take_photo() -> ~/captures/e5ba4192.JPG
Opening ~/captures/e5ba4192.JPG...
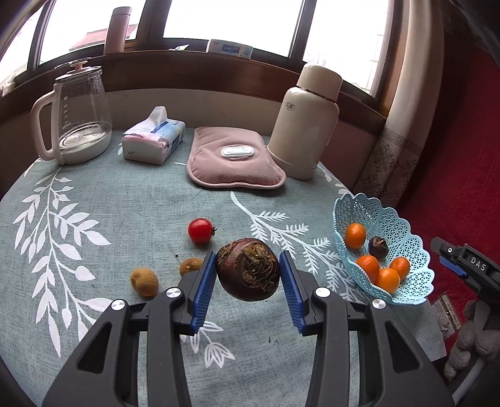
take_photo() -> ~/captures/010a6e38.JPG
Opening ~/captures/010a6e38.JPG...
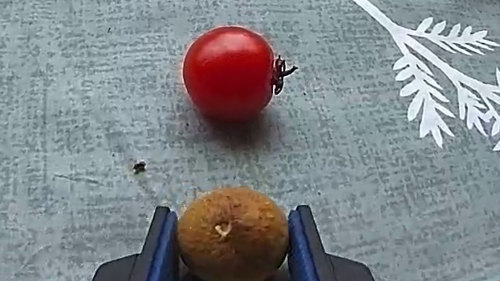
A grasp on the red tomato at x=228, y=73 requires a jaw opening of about 3.0 cm.
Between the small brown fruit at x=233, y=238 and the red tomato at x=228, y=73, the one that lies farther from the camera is the red tomato.
